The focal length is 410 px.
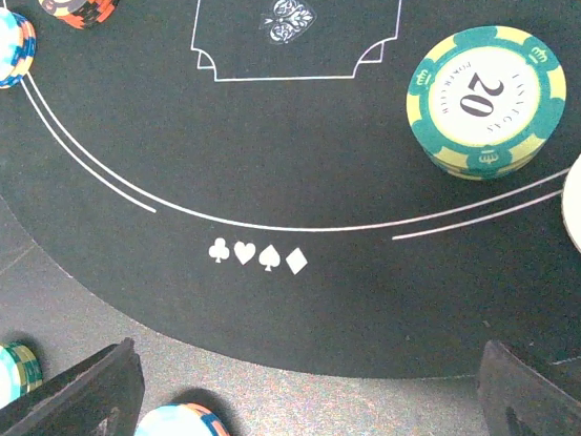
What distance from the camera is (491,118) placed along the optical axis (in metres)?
0.108

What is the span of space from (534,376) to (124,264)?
156 mm

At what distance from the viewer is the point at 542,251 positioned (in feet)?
0.397

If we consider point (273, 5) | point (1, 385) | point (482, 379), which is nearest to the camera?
point (482, 379)

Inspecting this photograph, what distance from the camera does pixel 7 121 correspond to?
214 mm

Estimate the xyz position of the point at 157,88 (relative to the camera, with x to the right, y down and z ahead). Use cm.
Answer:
(-5.8, -5.6, 18.1)

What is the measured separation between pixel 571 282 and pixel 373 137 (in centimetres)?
7.6

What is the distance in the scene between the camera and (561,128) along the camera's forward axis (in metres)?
0.122

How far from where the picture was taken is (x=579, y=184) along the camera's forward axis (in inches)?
4.57

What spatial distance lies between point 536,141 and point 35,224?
0.211m

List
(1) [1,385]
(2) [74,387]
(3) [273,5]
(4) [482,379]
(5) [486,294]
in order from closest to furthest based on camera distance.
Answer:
1. (2) [74,387]
2. (4) [482,379]
3. (5) [486,294]
4. (3) [273,5]
5. (1) [1,385]

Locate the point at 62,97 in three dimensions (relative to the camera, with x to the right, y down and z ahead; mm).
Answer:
(-111, -59, 201)

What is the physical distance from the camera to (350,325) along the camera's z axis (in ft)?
0.459

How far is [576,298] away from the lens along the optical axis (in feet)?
0.383

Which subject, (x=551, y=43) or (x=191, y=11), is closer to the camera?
(x=551, y=43)

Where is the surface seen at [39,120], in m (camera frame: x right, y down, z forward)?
(-0.125, -0.049, 0.206)

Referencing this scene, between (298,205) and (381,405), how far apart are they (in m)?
0.074

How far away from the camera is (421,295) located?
0.434 feet

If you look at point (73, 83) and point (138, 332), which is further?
point (73, 83)

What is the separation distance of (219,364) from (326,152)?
0.090m

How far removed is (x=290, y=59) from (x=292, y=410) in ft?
0.428

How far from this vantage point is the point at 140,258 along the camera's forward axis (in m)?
0.174

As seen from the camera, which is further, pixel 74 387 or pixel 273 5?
pixel 273 5
